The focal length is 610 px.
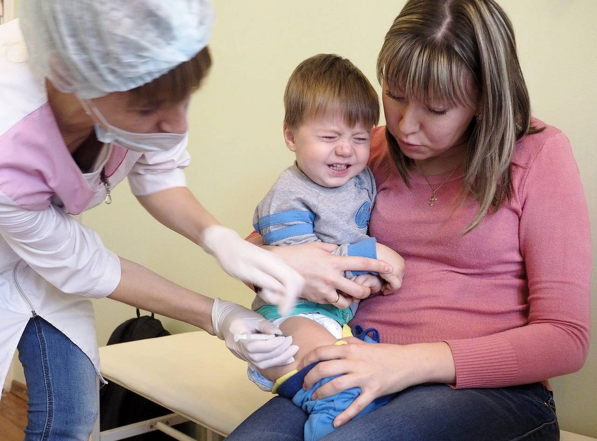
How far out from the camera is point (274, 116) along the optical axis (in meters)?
2.07

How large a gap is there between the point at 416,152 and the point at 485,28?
27cm

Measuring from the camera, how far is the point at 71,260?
109cm

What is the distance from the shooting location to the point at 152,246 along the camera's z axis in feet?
8.46

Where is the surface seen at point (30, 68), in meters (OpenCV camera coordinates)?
(-0.44, -0.25, 0.99)

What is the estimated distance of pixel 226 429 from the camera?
4.54 ft

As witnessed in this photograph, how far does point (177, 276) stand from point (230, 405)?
1.09 metres

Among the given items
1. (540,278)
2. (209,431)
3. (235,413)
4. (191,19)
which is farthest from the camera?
(209,431)

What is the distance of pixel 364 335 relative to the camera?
49.6 inches

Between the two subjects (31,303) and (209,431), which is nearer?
(31,303)

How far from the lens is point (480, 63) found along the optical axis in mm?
1106

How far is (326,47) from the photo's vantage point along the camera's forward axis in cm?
189

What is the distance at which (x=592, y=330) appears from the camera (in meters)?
1.41

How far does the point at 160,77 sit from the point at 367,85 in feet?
1.84

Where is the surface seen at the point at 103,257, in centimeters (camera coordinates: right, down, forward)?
(-37, 7, 117)

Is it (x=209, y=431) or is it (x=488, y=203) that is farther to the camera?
(x=209, y=431)

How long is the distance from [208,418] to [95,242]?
53 cm

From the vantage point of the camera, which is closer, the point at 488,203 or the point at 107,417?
the point at 488,203

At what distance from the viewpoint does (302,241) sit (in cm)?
128

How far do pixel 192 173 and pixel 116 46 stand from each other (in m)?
1.56

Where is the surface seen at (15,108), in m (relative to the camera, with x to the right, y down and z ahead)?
(-0.45, -0.18, 0.96)

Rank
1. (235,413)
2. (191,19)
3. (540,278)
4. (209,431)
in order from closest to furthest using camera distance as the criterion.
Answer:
(191,19) → (540,278) → (235,413) → (209,431)

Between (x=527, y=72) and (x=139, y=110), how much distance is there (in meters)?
0.99
